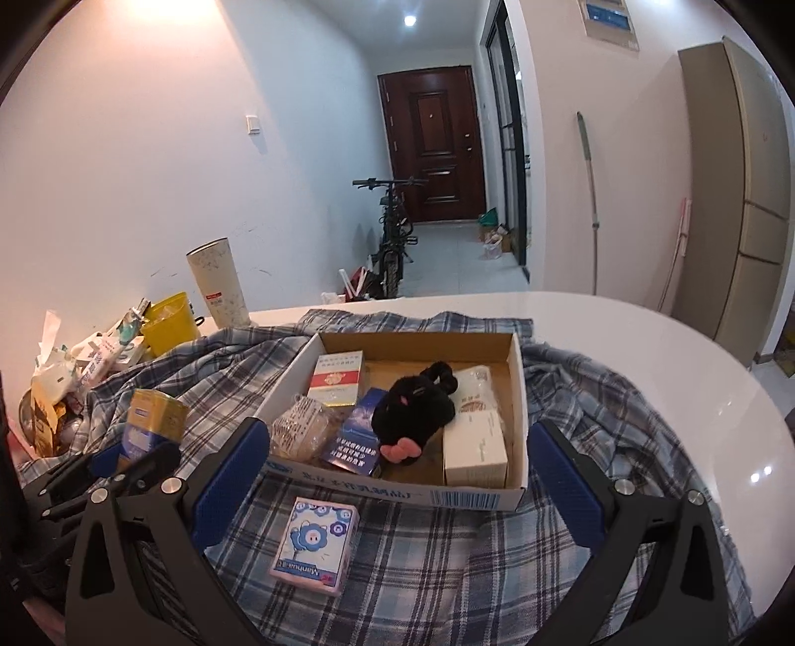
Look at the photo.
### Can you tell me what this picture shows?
A robot gripper's view of a round white table with a plaid cloth and an open box holding a black plush toy and small packages, with a hallway behind it.

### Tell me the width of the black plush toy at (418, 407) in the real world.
About 4.9 centimeters

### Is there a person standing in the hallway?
No, nobody is standing there.

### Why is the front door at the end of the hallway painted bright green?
It isn't green; it's dark reddish brown.

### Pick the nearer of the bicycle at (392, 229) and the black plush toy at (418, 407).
The black plush toy

